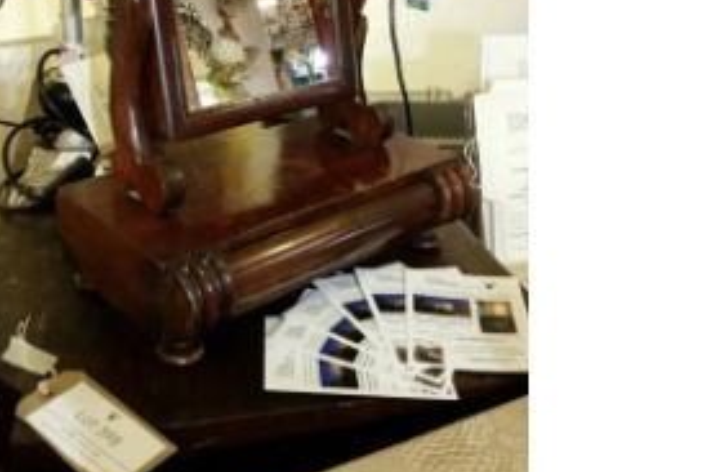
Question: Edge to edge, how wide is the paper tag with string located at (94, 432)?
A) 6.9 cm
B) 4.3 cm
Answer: A

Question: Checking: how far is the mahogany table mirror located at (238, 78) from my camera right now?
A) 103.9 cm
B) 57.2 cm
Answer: A

